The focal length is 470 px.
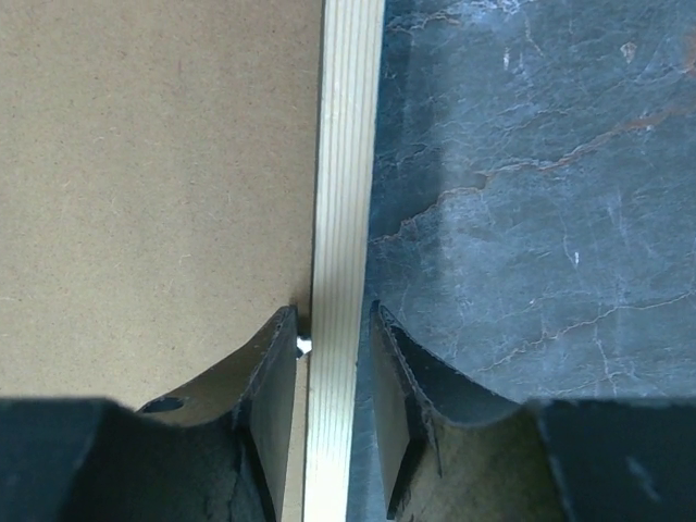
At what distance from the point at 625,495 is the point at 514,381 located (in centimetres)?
14.4

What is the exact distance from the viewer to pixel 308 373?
15.7 centimetres

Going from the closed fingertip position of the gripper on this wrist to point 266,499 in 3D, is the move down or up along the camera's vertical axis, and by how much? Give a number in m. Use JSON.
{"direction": "down", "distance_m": 0.025}

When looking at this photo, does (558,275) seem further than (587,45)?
Yes

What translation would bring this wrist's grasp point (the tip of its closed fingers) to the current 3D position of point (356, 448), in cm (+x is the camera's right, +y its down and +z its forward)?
(0.8, 5.3, 2.7)

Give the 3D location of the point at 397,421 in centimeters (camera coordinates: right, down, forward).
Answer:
(0.8, 2.7, 8.0)

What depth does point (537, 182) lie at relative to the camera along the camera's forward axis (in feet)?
0.47

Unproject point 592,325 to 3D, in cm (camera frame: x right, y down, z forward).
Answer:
(8.1, 2.1, 15.7)

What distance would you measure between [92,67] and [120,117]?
1.5 centimetres

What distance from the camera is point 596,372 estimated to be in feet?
0.53

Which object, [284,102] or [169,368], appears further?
[169,368]

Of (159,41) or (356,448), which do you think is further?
(356,448)

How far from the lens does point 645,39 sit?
0.429 feet

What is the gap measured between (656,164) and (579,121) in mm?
27

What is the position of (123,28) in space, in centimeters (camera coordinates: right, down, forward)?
(-6.3, -6.5, 13.0)

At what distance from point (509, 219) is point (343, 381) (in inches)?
2.95

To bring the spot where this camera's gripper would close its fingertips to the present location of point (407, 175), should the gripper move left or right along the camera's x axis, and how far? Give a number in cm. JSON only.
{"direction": "right", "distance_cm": 2.3}

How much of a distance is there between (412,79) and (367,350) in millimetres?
89

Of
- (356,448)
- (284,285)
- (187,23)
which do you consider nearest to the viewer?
(187,23)

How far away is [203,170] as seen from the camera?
0.462 ft

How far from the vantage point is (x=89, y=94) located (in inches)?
5.34

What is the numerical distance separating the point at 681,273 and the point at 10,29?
0.704 feet

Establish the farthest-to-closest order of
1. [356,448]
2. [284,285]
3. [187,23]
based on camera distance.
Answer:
1. [356,448]
2. [284,285]
3. [187,23]

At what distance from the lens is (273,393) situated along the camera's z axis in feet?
0.29

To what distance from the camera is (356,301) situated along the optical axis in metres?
0.15

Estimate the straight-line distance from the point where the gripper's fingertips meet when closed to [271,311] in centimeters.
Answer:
2.1

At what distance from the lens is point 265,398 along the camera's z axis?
0.257 ft
